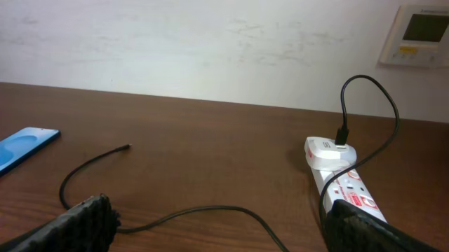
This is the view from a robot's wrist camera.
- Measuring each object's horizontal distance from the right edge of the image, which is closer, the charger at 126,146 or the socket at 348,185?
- the socket
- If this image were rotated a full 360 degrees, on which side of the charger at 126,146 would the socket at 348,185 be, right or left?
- right
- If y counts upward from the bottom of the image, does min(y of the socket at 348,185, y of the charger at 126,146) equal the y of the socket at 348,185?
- yes
